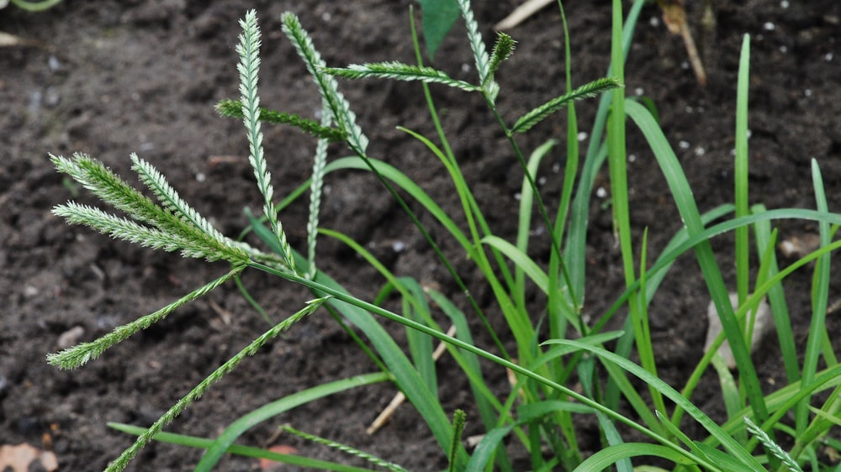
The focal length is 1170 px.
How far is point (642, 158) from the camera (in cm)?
57.4
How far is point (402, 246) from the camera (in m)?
0.573
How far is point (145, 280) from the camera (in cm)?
57.2
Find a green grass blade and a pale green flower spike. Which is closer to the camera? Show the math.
Green grass blade: at (701, 250), depth: about 40.5 cm
Pale green flower spike: at (254, 126), depth: about 32.6 cm
Comparison: 32.6 < 40.5
Closer to the camera: pale green flower spike
